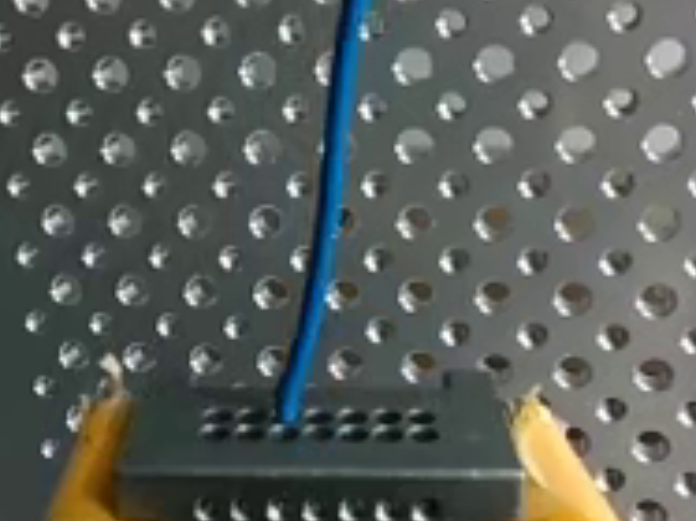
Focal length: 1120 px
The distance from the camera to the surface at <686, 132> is 0.274 metres.
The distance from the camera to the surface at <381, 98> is 0.286 metres.
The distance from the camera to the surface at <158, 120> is 0.296 metres.
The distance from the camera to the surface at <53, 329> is 0.318 metres.
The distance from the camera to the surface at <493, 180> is 0.285 metres.
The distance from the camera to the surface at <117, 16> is 0.290 metres.
